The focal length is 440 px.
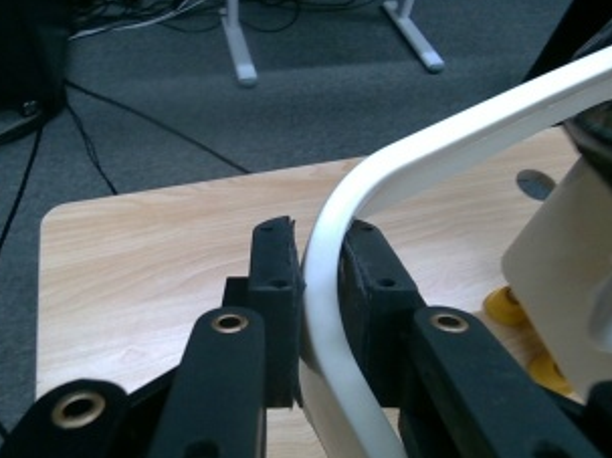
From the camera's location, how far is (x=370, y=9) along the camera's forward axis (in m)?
1.996

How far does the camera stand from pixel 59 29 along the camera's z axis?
4.717ft

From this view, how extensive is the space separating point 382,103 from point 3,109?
1.261 m

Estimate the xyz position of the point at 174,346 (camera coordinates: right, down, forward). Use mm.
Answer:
(-113, 101, 369)

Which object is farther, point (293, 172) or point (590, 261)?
point (293, 172)

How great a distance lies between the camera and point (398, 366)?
80 mm

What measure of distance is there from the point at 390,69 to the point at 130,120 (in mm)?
999

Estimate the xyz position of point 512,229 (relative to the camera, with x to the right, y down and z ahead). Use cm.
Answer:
(22.2, 0.0, 49.4)

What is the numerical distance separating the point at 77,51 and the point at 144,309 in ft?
5.141

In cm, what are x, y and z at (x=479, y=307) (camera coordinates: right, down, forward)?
(16.5, 7.5, 43.2)

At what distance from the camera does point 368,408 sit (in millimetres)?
77

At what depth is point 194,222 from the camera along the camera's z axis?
44.4 centimetres

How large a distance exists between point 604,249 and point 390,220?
21.9 cm

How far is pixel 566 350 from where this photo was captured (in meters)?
0.321

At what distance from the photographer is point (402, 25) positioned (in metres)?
1.883

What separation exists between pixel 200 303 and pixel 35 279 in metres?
0.854

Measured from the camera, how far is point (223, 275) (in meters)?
0.414

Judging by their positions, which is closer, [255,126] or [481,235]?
[481,235]

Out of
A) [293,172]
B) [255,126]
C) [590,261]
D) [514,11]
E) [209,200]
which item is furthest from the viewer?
[514,11]

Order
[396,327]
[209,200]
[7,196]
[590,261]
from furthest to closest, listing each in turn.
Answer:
1. [7,196]
2. [209,200]
3. [590,261]
4. [396,327]

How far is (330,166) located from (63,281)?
30.7 cm

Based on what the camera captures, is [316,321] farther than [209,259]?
No

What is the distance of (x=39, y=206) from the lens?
1.148m
